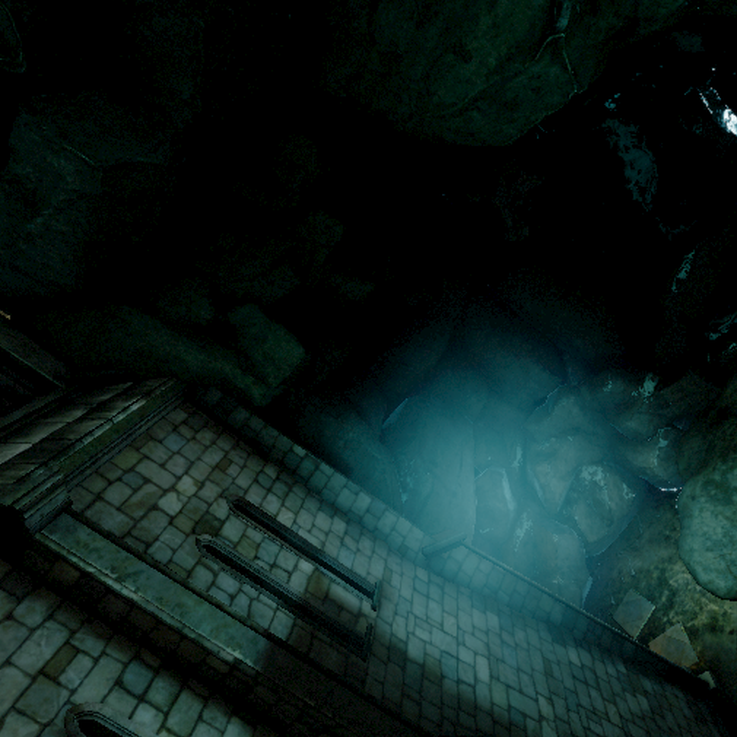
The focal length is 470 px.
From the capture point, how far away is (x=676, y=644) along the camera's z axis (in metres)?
12.1

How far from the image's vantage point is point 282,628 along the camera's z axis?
6.95 metres

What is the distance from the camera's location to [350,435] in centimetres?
1100

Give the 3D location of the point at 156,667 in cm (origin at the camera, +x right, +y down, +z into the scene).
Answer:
(-241, 343, 572)

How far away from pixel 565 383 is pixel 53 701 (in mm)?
16548

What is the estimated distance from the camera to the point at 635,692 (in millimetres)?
9661

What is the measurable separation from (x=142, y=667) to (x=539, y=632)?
7648mm

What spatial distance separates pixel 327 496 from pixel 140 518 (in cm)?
352

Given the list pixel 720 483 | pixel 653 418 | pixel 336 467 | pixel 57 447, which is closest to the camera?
pixel 57 447

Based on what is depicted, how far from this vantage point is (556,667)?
9.19 metres

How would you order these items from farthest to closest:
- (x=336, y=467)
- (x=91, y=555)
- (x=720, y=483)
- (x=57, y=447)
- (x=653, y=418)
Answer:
1. (x=653, y=418)
2. (x=336, y=467)
3. (x=720, y=483)
4. (x=57, y=447)
5. (x=91, y=555)

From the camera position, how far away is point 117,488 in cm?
710

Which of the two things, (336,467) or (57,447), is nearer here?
(57,447)

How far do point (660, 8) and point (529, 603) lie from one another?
1052 cm

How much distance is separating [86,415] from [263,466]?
305 centimetres

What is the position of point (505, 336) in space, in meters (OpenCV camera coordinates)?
(4.94, -1.16, 16.34)

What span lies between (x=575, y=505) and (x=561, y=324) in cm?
644

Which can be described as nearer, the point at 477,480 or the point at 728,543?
the point at 728,543

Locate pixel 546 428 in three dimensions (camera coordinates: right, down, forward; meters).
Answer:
(6.61, 2.19, 16.94)

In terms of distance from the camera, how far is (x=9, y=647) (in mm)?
5133

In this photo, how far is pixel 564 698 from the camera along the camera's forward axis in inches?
341

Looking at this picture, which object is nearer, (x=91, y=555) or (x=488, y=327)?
(x=91, y=555)

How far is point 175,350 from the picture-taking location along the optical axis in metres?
8.99
